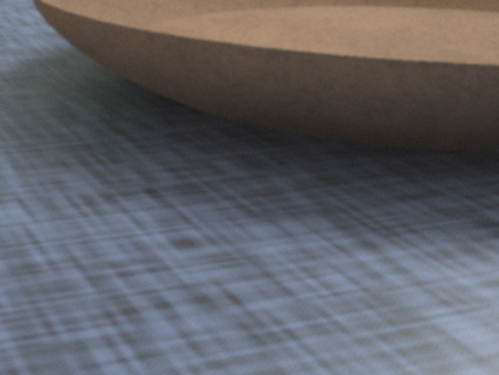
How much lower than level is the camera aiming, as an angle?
18°
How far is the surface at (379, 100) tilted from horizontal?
45°
